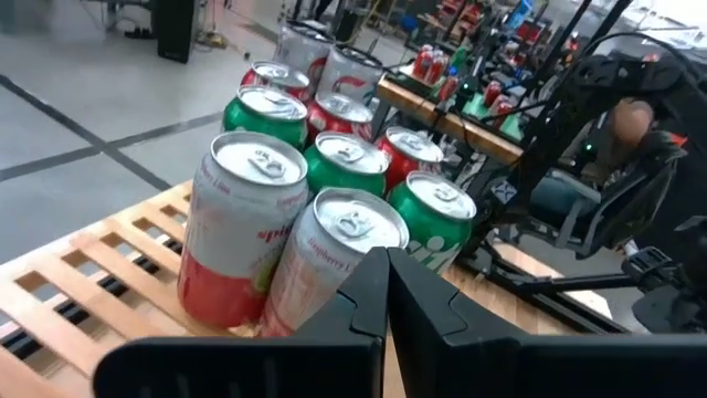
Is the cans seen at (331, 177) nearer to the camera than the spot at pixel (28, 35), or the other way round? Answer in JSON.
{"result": "cans seen at (331, 177)"}

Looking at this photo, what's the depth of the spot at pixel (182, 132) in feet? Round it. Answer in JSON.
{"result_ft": 7}

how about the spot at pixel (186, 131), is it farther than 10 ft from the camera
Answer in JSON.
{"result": false}

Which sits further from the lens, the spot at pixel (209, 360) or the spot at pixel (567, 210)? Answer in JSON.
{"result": "spot at pixel (567, 210)"}

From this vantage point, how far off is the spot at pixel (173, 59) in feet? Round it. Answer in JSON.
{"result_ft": 10}

